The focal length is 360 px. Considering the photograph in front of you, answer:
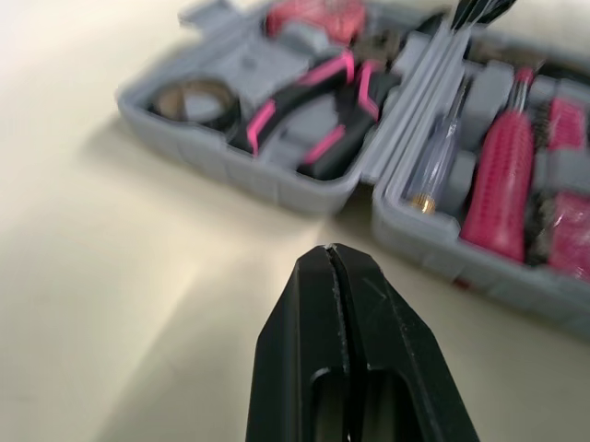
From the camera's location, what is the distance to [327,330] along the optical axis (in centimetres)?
6.2

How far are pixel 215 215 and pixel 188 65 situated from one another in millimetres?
99

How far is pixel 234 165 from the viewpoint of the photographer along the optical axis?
14.4cm

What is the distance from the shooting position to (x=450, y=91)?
19.9 centimetres

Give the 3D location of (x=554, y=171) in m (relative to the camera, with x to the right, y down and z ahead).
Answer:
(0.113, -0.023, 0.157)

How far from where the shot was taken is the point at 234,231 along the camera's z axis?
0.135 meters

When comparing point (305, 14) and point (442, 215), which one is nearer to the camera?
point (442, 215)

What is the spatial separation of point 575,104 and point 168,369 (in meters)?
0.241

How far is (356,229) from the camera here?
14.2 centimetres

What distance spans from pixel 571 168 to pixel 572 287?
0.068 meters

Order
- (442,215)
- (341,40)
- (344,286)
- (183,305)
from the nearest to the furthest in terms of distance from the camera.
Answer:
1. (344,286)
2. (183,305)
3. (442,215)
4. (341,40)

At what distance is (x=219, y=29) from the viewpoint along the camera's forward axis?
0.220 metres

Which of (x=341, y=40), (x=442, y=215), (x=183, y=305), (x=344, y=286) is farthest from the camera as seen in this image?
(x=341, y=40)

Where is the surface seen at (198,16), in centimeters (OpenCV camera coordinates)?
(-6.3, -13.5, 23.2)

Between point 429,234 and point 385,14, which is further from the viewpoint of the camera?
point 385,14

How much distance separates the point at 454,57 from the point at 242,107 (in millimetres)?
139

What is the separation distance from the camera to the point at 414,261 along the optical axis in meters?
0.134

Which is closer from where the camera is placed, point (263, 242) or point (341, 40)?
point (263, 242)

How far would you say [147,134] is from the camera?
0.159m

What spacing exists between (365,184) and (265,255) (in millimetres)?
61

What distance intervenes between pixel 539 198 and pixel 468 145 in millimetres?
44

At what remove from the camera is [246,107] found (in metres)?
0.178

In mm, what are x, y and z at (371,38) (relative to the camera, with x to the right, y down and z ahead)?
(47, -117, 227)
